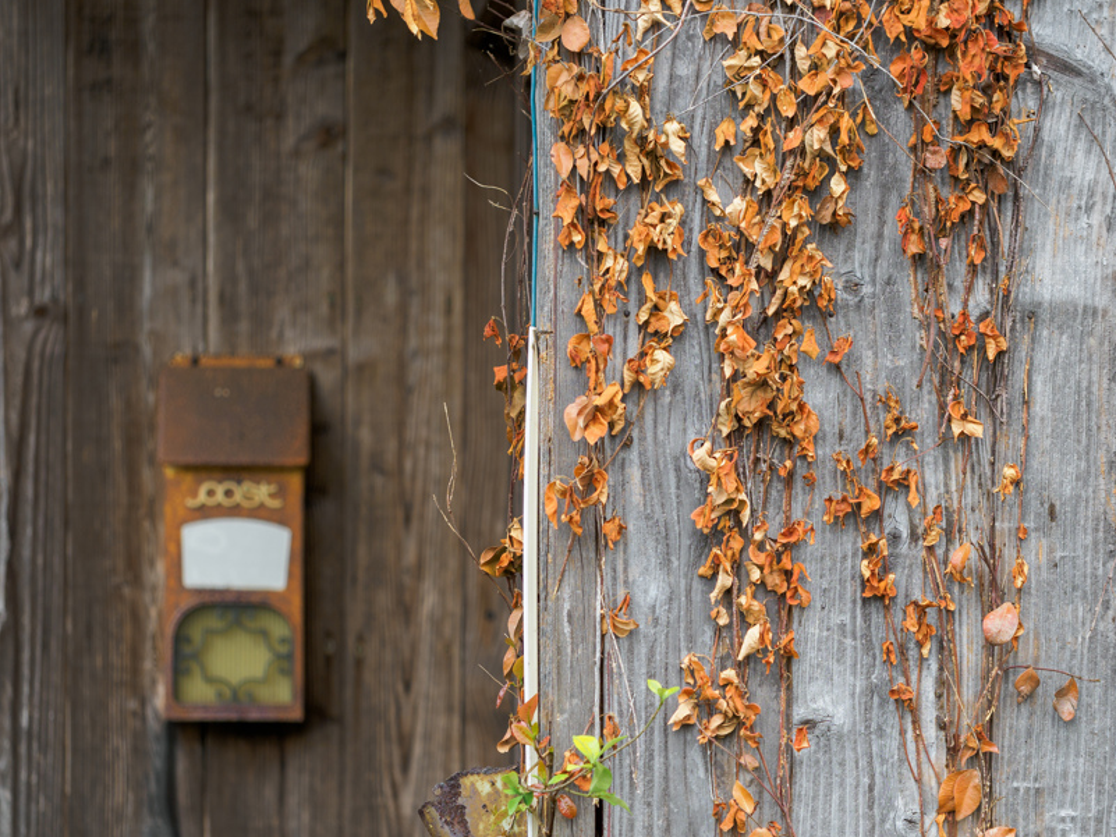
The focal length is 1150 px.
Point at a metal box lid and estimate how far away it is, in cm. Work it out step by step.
Location: (234, 412)
Endpoints: (158, 412), (310, 412)
Apparent size = 310 - 158 = 152 px
Real size: about 16.0 cm
Depth = focal length * real size / apparent size = 1150 * 16.0 / 152 = 121.1 cm
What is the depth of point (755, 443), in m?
0.90
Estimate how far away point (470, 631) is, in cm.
127.2
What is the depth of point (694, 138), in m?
0.89
